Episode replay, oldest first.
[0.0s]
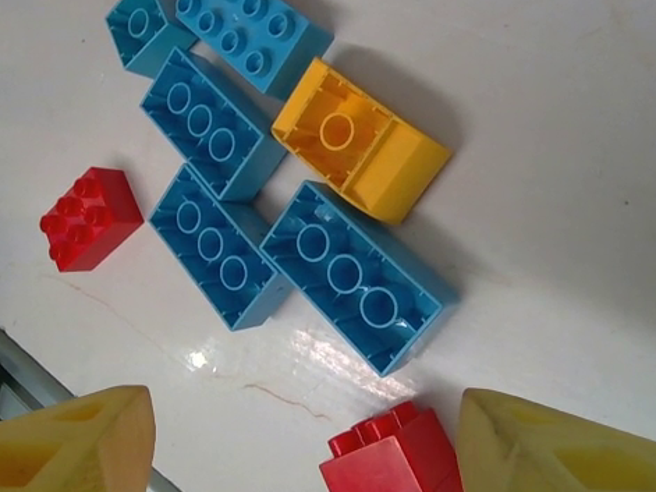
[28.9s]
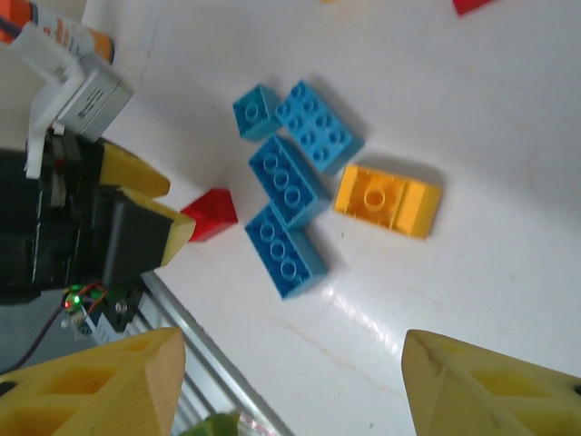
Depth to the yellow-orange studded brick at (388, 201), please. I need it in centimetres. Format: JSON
{"result_cm": 21.1}

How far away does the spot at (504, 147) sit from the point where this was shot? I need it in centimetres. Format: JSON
{"result_cm": 19.2}

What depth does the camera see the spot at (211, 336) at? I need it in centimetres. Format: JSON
{"result_cm": 31.9}

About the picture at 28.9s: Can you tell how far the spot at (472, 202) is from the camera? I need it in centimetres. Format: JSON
{"result_cm": 20.0}

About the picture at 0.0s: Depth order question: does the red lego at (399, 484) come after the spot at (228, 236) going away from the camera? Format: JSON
{"result": false}

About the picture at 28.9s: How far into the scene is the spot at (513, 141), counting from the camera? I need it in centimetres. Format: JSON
{"result_cm": 19.0}

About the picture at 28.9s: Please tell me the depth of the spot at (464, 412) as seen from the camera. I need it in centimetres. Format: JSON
{"result_cm": 6.3}

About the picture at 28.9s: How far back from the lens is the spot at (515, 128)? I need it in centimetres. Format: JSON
{"result_cm": 19.0}

